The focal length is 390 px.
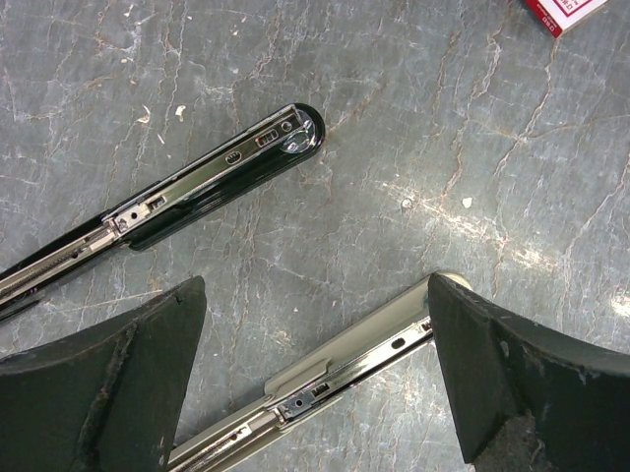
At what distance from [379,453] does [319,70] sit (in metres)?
0.265

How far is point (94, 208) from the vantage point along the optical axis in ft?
0.861

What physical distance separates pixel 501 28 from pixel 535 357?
0.846ft

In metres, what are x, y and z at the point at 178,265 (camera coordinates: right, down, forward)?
(-0.097, 0.019, 0.262)

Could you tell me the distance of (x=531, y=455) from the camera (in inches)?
3.08

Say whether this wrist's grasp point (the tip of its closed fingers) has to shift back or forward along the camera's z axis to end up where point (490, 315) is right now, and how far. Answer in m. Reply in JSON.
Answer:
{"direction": "back", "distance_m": 0.047}

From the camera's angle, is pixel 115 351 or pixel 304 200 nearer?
pixel 115 351

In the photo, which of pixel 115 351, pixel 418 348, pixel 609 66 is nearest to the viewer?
pixel 115 351

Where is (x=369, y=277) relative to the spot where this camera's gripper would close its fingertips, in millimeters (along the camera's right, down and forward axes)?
(35, 8, 112)

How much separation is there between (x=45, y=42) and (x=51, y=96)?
3.7 cm

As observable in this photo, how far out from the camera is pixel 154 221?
0.240 meters

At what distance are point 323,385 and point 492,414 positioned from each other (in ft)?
0.510

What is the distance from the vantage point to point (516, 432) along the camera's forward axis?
83mm

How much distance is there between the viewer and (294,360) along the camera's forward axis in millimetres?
262

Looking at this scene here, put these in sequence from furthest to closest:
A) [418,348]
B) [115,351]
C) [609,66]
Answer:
[609,66], [418,348], [115,351]

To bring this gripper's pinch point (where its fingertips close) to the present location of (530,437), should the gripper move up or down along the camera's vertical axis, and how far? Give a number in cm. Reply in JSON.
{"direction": "down", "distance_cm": 2.1}

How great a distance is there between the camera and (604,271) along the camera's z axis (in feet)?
0.855

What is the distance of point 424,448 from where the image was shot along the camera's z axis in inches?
10.36

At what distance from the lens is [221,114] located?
0.260 metres

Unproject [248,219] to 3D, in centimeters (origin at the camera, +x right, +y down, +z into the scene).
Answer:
(-4.9, -1.2, 26.1)

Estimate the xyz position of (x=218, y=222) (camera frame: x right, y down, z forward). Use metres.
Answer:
(-0.070, -0.010, 0.262)

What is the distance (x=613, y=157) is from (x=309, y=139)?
0.676 feet

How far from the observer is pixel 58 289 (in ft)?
0.863

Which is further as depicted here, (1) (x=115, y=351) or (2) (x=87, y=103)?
(2) (x=87, y=103)

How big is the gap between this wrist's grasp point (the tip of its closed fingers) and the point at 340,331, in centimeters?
12.3

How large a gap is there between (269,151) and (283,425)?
17.0 cm
